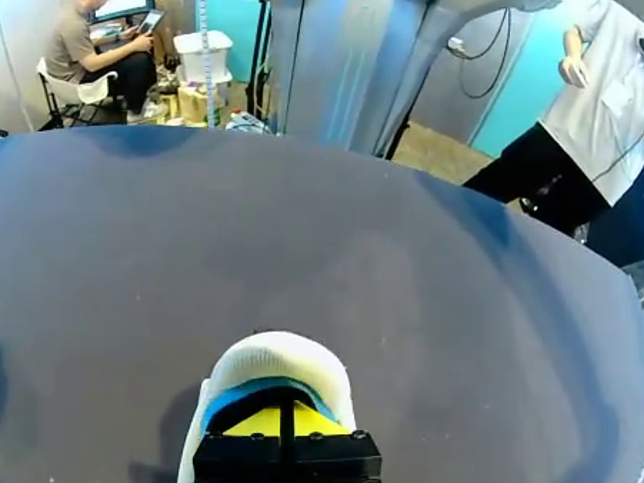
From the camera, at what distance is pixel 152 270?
21.8 centimetres

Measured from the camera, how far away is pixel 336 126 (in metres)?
0.629

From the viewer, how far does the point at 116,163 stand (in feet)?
0.935

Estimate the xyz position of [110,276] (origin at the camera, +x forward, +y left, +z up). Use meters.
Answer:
(0.206, 0.175, -0.023)

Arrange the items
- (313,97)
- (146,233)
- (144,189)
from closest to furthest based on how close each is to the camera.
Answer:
(146,233) → (144,189) → (313,97)

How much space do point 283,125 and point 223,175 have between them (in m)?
0.482

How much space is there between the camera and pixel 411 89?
0.633 meters

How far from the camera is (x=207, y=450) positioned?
6.3 cm

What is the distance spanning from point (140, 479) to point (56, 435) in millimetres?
77

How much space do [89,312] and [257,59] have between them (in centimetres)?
119.9

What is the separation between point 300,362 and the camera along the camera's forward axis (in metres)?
0.103

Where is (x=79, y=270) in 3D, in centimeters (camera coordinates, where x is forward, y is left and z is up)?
(20.1, 21.0, -1.7)

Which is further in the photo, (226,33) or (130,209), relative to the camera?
(226,33)

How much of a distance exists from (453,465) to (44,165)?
1.840 feet

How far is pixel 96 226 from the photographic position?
231 millimetres

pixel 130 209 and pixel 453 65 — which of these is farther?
pixel 453 65

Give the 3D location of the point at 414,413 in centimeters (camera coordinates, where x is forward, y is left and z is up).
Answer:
(19.2, -7.3, -12.5)

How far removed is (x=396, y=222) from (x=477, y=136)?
7.688 ft

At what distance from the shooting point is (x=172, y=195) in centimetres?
27.0

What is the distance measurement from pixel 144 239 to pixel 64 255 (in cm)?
8.7

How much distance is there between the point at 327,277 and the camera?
248mm

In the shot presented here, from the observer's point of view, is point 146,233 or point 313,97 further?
point 313,97

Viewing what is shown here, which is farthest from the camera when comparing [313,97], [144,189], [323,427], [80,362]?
[313,97]
